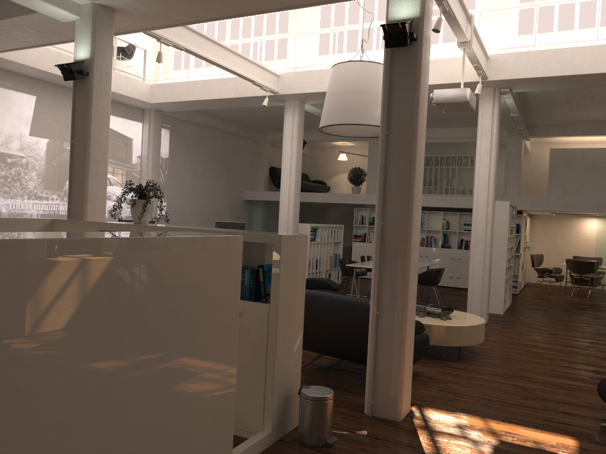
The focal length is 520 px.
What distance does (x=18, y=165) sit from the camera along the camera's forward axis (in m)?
12.0

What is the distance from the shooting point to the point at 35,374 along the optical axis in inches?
102

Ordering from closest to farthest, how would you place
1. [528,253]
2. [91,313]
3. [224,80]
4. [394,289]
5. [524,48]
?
[91,313]
[394,289]
[524,48]
[224,80]
[528,253]

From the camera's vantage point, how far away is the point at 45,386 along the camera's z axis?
2.64 meters

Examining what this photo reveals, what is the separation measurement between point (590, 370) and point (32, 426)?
7.82 m

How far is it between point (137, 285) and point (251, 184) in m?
17.8

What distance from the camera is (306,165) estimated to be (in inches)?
967

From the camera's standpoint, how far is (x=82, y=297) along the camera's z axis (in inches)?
111

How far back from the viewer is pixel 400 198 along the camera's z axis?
5.46m

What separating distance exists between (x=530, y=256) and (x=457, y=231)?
4.92 meters

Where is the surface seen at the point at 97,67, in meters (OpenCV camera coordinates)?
(-2.98, -2.31, 7.60)

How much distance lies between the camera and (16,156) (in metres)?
12.0

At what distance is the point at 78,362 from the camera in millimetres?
2809

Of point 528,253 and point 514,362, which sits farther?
point 528,253

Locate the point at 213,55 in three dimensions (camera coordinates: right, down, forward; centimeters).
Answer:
(-175, -337, 1031)

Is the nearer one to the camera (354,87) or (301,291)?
(301,291)

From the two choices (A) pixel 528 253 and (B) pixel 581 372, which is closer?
(B) pixel 581 372

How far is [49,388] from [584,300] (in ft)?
54.5

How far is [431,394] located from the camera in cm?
640

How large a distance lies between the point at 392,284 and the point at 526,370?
11.6 feet

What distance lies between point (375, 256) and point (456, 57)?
6.78 meters

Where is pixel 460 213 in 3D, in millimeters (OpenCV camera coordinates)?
(5224, -461, 17382)

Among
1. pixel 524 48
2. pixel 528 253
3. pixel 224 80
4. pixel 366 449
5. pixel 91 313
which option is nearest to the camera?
pixel 91 313
